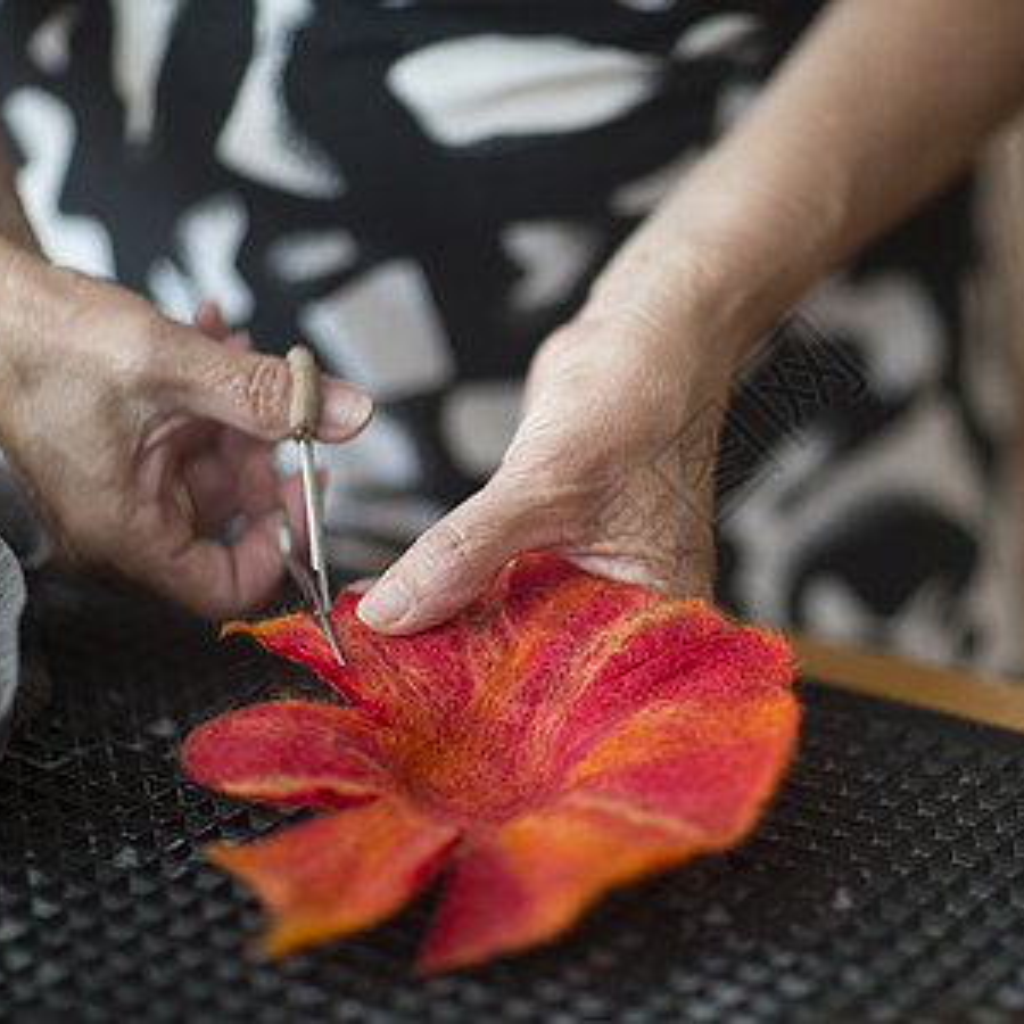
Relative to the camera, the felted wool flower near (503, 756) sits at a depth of 73.8 cm.
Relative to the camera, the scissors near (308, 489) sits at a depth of 79.3 cm.
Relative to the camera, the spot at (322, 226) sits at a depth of 97.5 cm.
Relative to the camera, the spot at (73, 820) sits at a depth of 71.1 cm.
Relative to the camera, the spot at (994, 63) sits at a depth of 95.3 cm.
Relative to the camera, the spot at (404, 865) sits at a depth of 65.1 cm.
